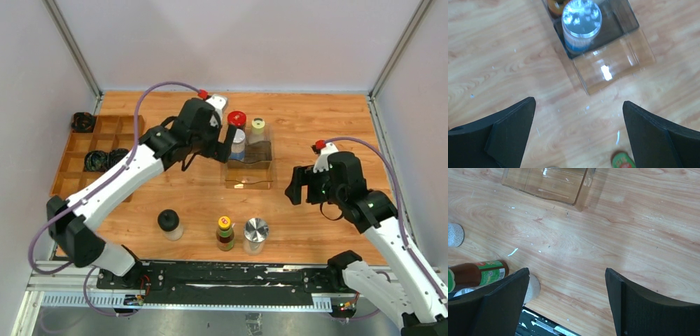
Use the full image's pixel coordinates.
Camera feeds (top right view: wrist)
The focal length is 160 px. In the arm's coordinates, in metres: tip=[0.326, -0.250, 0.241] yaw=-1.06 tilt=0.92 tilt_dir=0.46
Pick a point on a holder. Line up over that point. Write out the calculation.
Holder: at (618, 61)
Spot straight below the gripper: (574, 94)
Gap right in the image ≈ 0.107 m
Gap up in the image ≈ 0.081 m
Image right, in the arm's axes = (cos(yaw), sin(yaw)) = (cos(-1.06), sin(-1.06)) = (0.489, -0.872)
Image up, in the arm's axes = (-sin(yaw), cos(yaw)) = (0.872, 0.489)
Move = gap right * image right + gap up * image up = 0.107 * (0.489, -0.872) + 0.081 * (0.872, 0.489) = (0.123, -0.054) m
Goal = tip + move = (0.326, -0.250) + (0.123, -0.054) = (0.449, -0.304) m
Distance to move = sqrt(0.123^2 + (-0.054)^2) = 0.134 m
Lined up to begin with (within 0.02 m)? 0.134 >= 0.02, so no
